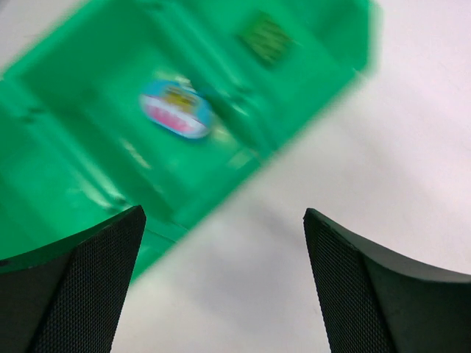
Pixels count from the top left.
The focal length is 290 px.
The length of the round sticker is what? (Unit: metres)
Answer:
0.064 metres
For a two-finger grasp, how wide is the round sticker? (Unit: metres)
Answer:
0.039 metres
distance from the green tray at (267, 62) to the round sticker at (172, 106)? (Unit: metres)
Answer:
0.102 metres
